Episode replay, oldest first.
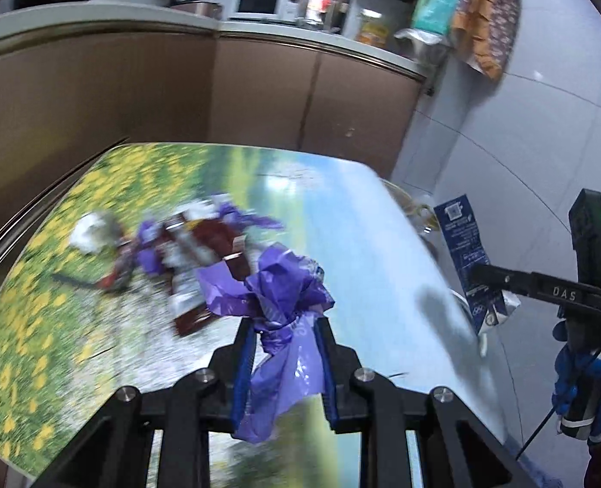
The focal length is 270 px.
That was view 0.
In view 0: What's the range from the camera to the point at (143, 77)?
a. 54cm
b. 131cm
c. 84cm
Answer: a
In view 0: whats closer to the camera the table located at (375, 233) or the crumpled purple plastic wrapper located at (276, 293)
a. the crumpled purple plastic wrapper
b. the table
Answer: a
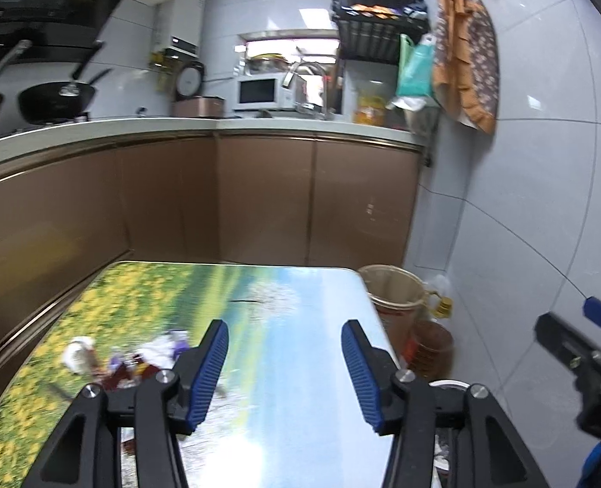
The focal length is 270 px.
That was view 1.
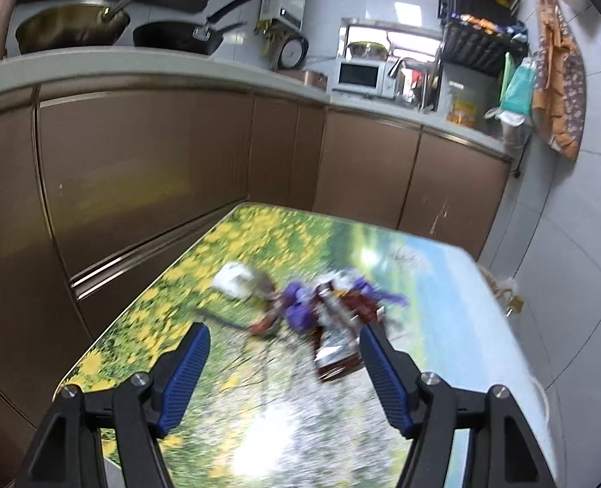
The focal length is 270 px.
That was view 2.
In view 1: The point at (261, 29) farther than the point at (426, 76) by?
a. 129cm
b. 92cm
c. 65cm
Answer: c
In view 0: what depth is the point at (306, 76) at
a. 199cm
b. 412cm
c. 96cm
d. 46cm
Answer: c
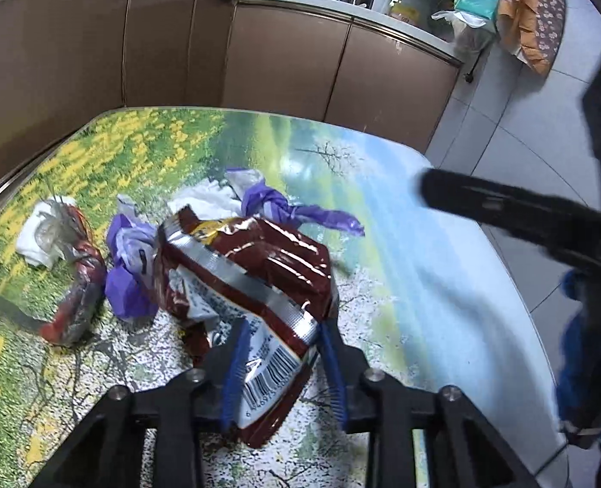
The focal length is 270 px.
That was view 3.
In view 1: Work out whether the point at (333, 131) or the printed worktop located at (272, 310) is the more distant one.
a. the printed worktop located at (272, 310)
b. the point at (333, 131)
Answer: b
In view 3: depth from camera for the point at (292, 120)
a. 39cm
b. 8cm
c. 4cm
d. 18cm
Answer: a
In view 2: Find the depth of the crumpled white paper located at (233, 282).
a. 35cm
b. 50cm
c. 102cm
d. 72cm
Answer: a
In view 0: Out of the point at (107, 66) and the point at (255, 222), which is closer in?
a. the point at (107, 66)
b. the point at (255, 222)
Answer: b
